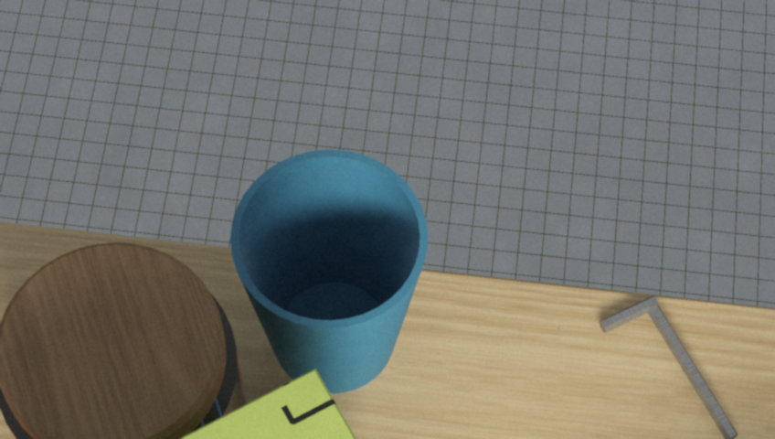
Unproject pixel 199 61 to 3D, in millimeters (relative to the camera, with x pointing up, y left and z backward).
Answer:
(153, 183, -1775)

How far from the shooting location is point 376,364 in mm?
726

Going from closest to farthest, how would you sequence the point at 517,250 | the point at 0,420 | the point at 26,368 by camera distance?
the point at 26,368 < the point at 0,420 < the point at 517,250

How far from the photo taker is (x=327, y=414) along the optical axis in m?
0.55

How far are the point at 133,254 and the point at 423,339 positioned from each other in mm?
171

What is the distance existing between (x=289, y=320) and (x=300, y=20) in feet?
3.83

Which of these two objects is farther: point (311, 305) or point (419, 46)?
point (419, 46)

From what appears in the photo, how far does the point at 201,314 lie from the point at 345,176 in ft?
0.34

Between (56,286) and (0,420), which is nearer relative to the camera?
(56,286)

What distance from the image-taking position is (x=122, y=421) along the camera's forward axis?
0.60 m

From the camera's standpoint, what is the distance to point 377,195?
69.7 cm

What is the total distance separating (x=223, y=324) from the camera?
63.2cm

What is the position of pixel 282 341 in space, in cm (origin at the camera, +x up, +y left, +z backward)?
(-4.6, 4.0, -69.1)

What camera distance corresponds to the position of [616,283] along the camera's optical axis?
167.6cm

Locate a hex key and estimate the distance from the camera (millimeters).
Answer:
[679,355], 748 millimeters

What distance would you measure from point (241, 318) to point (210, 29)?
1064 millimetres

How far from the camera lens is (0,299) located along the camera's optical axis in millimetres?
761

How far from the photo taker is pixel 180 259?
2.527 feet
